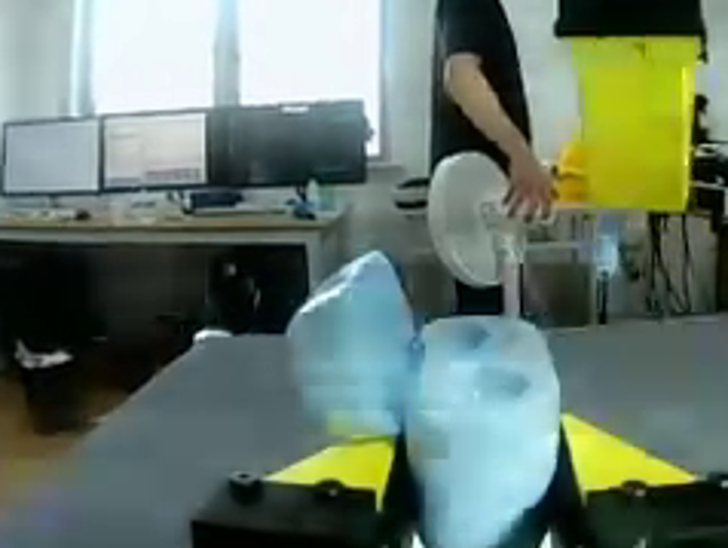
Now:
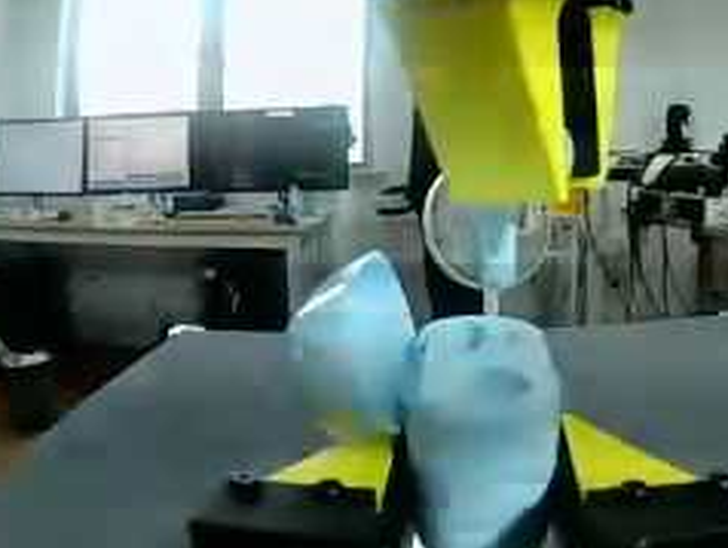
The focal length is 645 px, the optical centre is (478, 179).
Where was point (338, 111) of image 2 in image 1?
[354, 105]
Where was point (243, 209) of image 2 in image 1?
[261, 205]
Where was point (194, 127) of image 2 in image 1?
[210, 123]
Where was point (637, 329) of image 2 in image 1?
[655, 326]
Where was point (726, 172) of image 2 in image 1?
out of view
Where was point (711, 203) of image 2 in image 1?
out of view
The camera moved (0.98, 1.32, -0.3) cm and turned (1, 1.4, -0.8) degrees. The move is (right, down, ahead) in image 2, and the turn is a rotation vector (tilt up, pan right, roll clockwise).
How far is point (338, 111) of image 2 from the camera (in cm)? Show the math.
Match in image 1: (354, 105)
Lens distortion: small
Without the rotation = (354, 105) rotated by (-1, -1.4, 0.8) degrees = (339, 114)
Shift in y = 114 − 111 = 3 px, too small to triangulate
Estimated depth ≈ 235.3 cm
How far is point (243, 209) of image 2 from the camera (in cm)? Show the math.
Match in image 1: (261, 205)
Lens distortion: too large to triangulate
Estimated depth ≈ 233.0 cm
